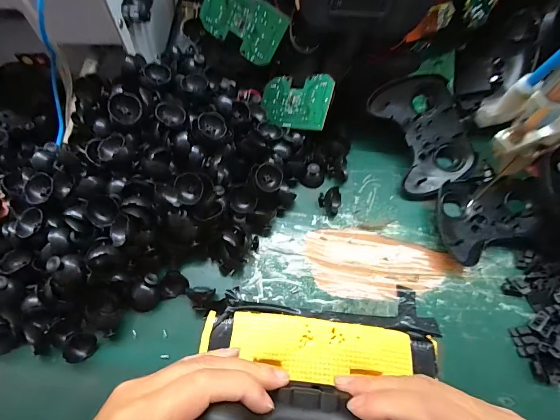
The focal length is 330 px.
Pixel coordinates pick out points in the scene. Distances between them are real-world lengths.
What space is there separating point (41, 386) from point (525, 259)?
45.5 centimetres

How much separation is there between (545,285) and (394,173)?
16.9cm

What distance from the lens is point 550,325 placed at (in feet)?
0.956

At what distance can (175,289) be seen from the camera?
28.9 cm

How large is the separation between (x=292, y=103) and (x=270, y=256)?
0.169 metres

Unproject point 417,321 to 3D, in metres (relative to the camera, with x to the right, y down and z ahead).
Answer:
(0.122, 0.101, 0.295)

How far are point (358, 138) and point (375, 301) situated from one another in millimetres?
180

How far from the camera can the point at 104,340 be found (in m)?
0.272

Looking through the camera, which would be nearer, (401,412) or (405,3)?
(401,412)

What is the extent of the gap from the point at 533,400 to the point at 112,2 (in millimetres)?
495

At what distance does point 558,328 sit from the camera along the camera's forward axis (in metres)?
0.288

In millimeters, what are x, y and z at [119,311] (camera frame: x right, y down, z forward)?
(-146, 93, 281)

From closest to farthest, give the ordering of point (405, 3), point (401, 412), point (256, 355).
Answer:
point (401, 412), point (256, 355), point (405, 3)

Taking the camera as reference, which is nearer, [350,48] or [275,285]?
[275,285]

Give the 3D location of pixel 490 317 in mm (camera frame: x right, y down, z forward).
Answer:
(187, 98, 299)

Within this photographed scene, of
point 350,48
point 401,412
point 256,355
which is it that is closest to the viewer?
point 401,412

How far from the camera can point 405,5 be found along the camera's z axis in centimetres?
29.9

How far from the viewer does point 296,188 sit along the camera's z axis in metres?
0.361

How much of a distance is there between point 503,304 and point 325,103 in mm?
250

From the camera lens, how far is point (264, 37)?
14.31 inches

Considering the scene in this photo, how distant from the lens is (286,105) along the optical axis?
368mm

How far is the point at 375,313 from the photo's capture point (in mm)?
296

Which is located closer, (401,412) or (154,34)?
(401,412)
